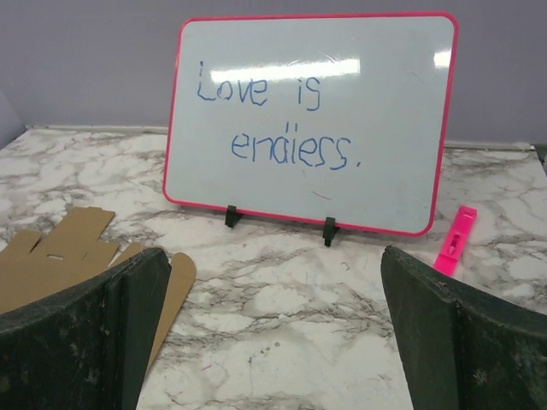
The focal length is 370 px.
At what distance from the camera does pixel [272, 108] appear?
Approximately 55 centimetres.
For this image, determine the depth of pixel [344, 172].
52 centimetres.
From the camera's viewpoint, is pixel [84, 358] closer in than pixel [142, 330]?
Yep.
